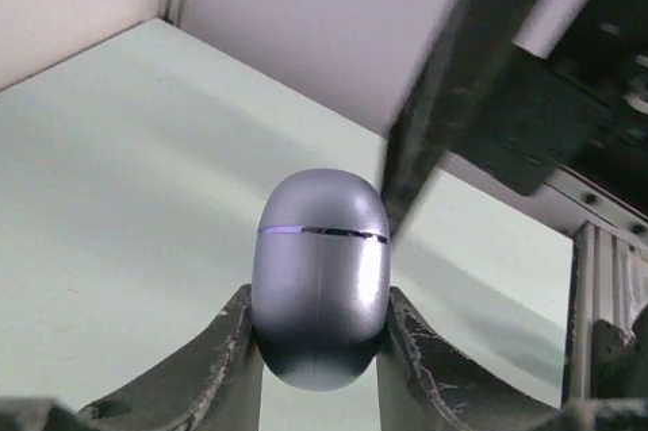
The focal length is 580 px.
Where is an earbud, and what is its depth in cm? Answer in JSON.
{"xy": [321, 270], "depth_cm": 10.8}
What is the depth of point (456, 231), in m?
0.761
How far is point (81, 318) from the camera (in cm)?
49.2
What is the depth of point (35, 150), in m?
0.607
